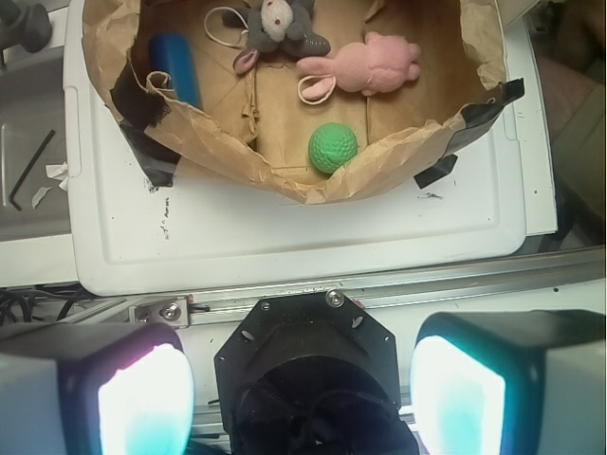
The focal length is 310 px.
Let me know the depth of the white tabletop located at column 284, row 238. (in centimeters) 28.9
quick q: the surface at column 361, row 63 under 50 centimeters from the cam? Yes.
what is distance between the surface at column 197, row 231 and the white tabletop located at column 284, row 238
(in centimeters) 8.2
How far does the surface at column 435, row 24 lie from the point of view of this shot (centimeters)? 24.8
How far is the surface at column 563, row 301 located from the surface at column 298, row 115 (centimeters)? 31.3
